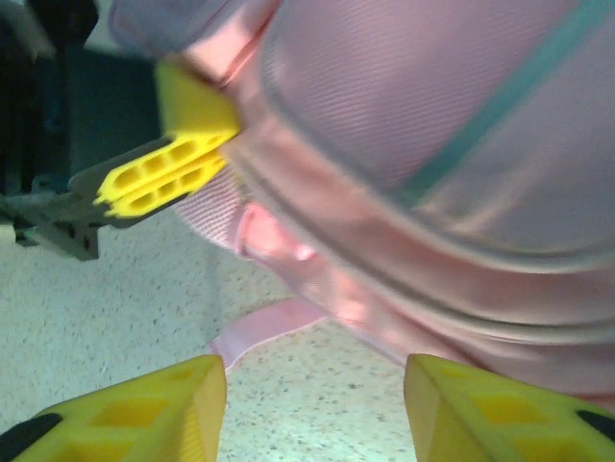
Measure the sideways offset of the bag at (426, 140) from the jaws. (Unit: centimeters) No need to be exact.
right by 4 centimeters
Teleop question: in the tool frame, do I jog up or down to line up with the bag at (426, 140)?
up
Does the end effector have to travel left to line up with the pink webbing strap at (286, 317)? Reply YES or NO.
YES
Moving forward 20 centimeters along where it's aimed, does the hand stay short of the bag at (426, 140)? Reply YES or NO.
NO
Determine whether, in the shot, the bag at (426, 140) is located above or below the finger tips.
above
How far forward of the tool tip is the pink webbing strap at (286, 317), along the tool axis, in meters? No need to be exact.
~0.14 meters
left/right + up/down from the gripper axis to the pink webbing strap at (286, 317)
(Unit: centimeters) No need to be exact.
left by 2 centimeters and down by 9 centimeters
